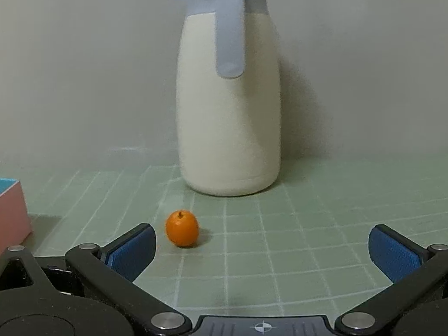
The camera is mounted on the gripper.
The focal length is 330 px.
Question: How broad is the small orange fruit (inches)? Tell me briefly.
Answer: About 1.2 in, judging by the image.

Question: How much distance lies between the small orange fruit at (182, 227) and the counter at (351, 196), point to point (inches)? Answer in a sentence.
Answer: That's roughly 8.1 in.

